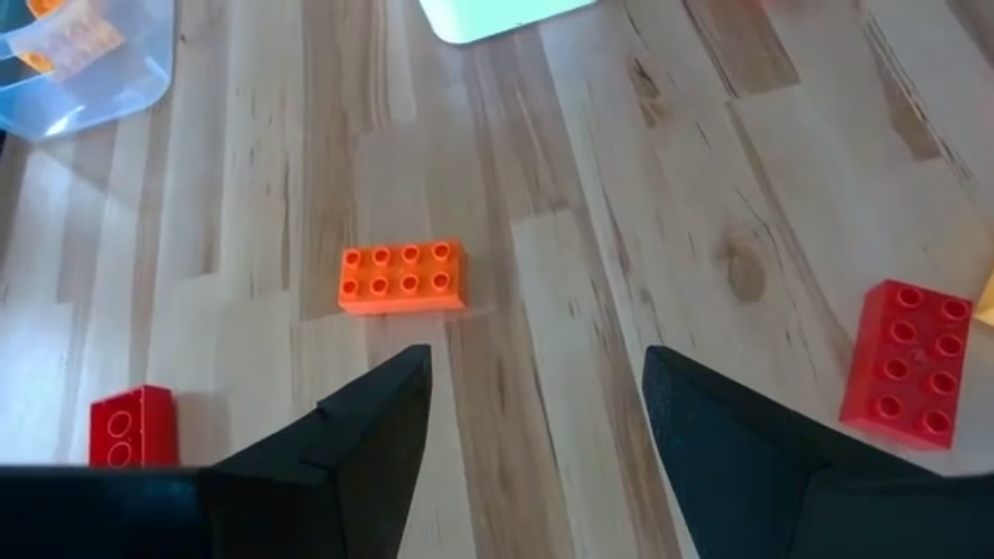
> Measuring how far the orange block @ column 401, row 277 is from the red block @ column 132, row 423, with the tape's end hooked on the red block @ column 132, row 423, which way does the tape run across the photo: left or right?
right
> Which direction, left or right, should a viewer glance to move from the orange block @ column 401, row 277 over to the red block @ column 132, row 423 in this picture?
left
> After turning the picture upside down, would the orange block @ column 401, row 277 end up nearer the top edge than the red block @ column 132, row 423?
no
